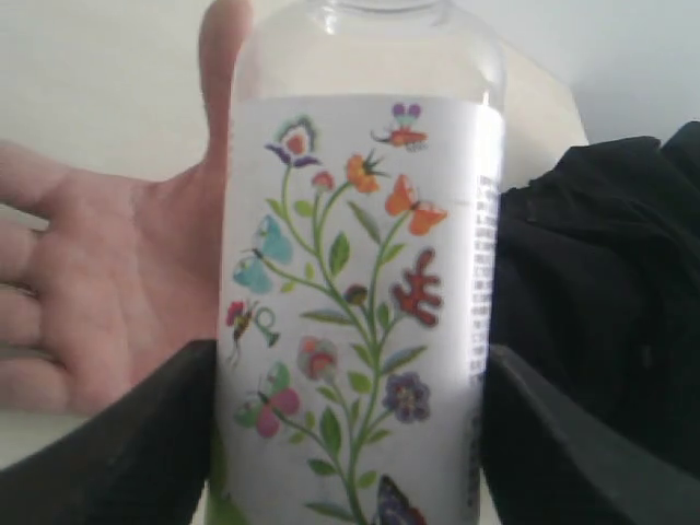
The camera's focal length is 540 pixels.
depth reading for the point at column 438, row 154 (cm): 9.0
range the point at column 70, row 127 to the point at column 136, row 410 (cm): 21.7
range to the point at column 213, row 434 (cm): 10.7
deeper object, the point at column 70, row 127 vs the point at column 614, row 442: point at column 70, row 127
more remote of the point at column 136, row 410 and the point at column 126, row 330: point at column 126, row 330
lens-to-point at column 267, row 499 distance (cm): 8.9
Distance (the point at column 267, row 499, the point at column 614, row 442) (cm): 5.5
